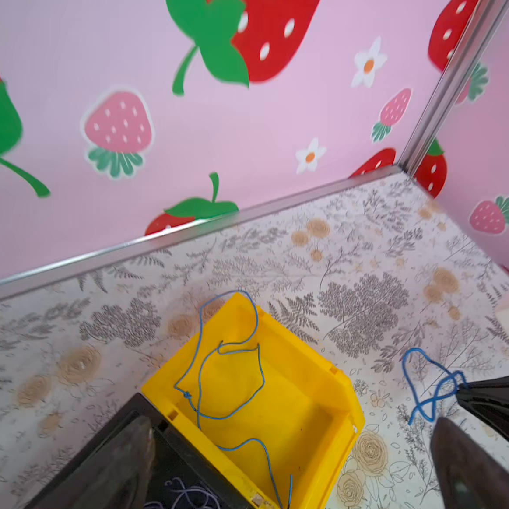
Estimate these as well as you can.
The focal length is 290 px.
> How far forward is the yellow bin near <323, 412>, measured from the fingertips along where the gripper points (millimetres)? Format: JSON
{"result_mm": 163}
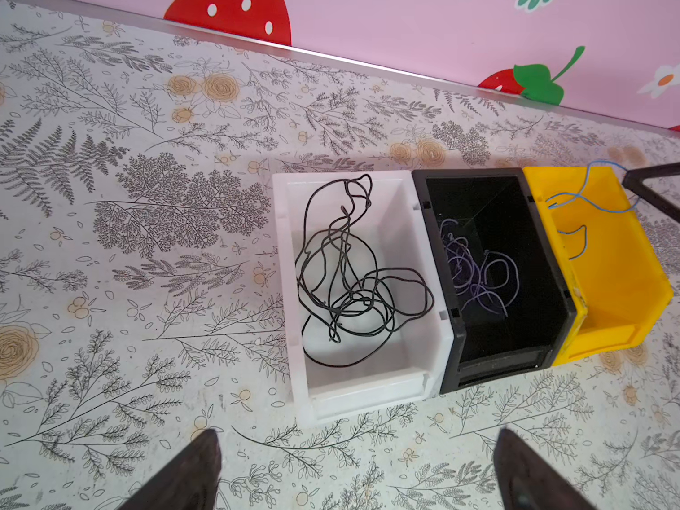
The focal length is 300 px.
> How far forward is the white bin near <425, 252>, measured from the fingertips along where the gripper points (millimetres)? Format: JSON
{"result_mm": 168}
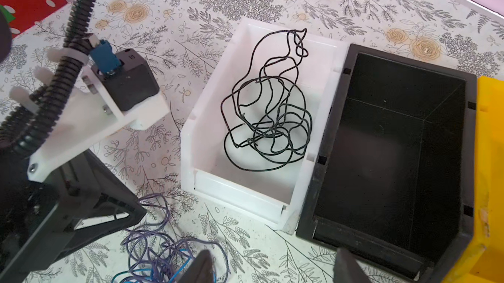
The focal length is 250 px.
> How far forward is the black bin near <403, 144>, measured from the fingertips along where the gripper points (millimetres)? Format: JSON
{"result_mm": 184}
